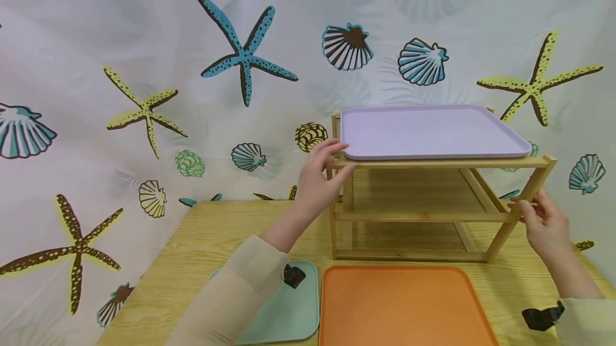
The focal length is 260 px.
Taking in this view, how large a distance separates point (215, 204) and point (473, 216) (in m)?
0.691

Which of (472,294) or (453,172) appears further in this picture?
(453,172)

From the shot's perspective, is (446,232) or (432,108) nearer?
(432,108)

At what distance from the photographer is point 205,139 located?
651mm

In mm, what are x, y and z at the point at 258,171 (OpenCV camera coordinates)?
(-188, 2, 719)

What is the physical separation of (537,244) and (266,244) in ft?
1.387

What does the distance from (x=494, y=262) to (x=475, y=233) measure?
9.6cm

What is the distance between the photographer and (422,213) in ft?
1.629

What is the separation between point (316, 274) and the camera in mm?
558

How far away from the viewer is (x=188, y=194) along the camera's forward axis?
29.72 inches

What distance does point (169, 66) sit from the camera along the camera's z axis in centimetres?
52.8

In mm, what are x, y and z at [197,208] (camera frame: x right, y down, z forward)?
(-391, 125, 781)

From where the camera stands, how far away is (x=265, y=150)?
0.662m

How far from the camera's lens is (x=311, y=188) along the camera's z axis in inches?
14.69

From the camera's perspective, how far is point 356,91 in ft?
1.814

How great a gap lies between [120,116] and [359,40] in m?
0.491

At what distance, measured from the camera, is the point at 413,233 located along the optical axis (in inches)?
24.63

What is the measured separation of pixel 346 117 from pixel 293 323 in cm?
45.9

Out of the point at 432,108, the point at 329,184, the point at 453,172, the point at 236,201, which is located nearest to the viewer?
the point at 329,184

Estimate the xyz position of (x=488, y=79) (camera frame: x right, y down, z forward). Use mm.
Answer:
(333, -208, 522)

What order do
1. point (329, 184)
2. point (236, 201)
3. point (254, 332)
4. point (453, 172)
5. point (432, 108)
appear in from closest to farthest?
point (329, 184) < point (254, 332) < point (432, 108) < point (453, 172) < point (236, 201)

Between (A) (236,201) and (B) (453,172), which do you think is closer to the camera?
(B) (453,172)

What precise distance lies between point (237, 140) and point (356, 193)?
326 mm
